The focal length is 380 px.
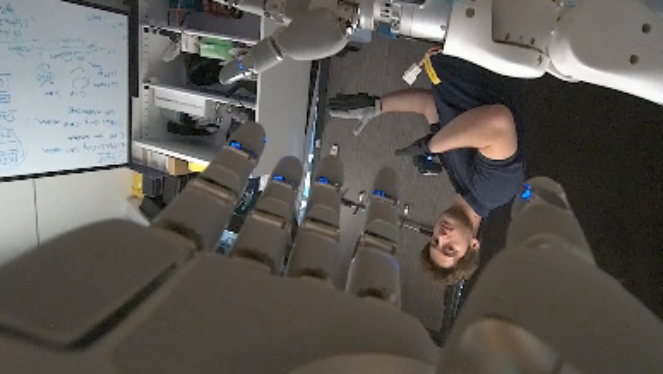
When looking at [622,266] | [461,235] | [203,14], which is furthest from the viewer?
[203,14]

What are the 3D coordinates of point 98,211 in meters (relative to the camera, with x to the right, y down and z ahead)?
(-1.351, 0.137, 2.506)

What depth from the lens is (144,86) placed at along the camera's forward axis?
2373 mm

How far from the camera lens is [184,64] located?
2.532 meters

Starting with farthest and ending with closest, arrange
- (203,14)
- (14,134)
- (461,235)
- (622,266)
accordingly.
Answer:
(203,14) > (14,134) > (622,266) > (461,235)

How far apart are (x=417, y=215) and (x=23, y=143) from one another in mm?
1843

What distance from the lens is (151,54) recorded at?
7.803ft

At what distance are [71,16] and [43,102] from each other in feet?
1.278

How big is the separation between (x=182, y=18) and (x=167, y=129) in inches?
25.12

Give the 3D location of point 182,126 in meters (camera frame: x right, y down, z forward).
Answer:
(-0.898, -0.351, 2.541)

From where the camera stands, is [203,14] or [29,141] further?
[203,14]

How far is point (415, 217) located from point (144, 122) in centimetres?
165.8

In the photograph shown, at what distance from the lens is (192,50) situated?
7.246ft

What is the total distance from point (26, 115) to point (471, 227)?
1981mm

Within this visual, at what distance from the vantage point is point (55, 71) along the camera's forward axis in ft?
6.469

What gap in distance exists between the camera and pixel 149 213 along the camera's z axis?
2.477m

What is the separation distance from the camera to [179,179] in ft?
7.866

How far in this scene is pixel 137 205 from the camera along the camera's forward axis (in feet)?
8.547

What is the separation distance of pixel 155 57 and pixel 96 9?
1.239 ft

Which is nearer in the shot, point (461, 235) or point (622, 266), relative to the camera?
point (461, 235)

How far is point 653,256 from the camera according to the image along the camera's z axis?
1.455m

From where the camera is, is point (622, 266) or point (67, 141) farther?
point (67, 141)

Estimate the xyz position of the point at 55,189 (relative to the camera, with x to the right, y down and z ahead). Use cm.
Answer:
(-145.2, 1.3, 230.6)
